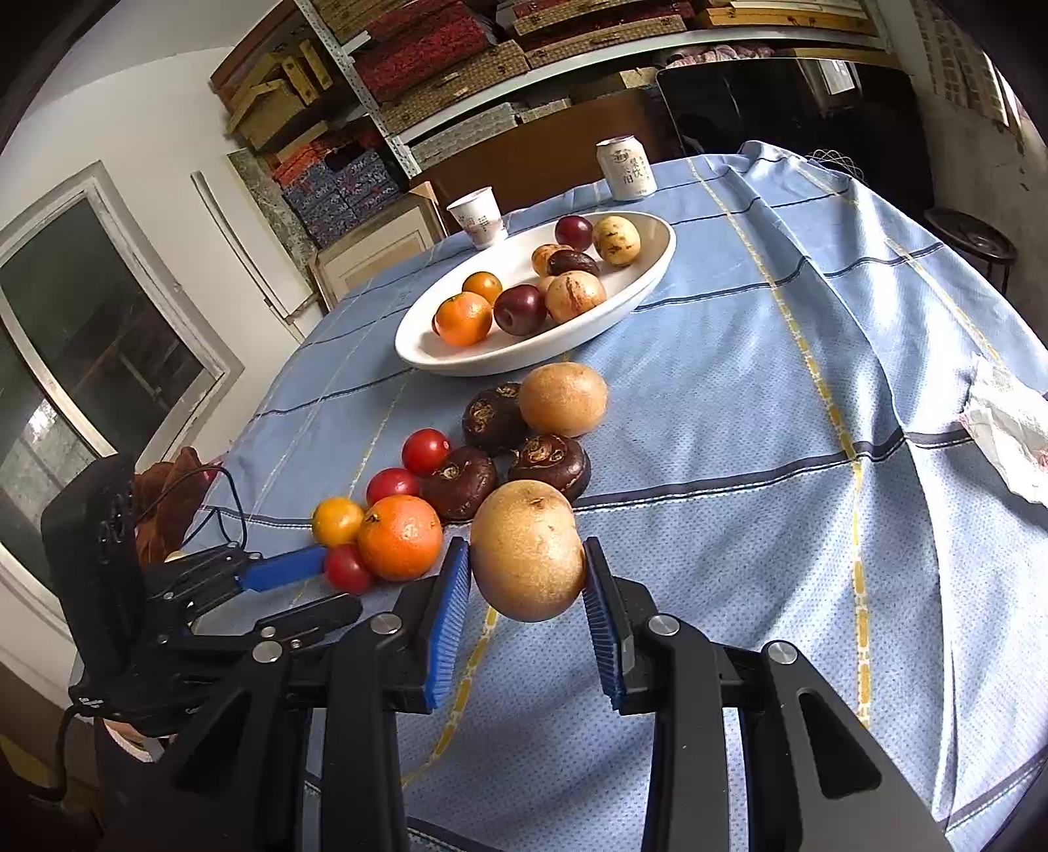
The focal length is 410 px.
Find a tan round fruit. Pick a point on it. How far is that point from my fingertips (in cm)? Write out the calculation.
Where the fingertips would meet: pixel (529, 558), depth: about 12.9 cm
Tan round fruit: pixel (527, 557), depth: about 10.7 cm
Forward = object depth - fingertip depth = 10.7 - 12.9 = -2.2 cm
Right of the fingertips: about -0.1 cm
Down from the fingertips: about -0.6 cm
Distance = sqrt(forward^2 + right^2 + down^2) = sqrt((-2.2)^2 + (-0.1)^2 + (-0.6)^2) = 2.3 cm
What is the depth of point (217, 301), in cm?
110.7
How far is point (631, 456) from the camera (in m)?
0.197
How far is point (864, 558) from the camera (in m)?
0.109
